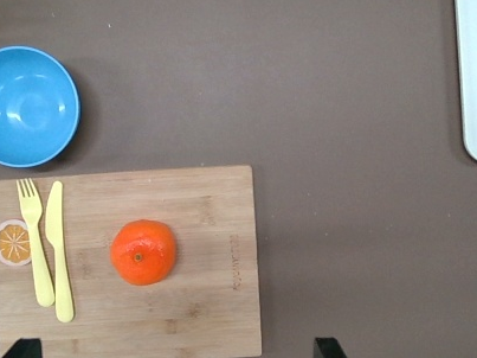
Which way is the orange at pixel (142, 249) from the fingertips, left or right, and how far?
left by 0.06 m
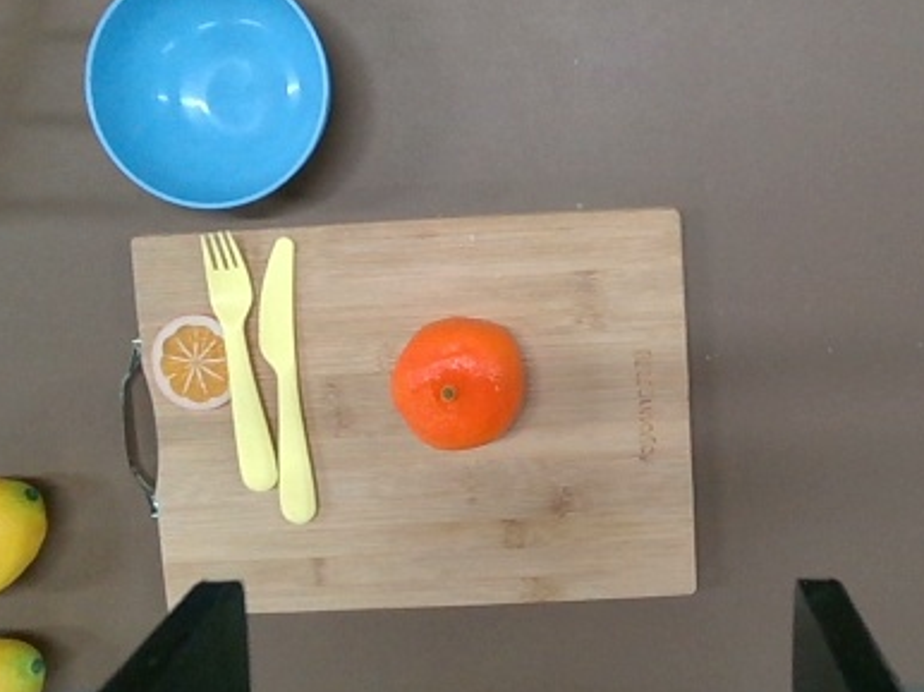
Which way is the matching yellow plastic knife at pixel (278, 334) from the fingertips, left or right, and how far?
left by 0.17 m
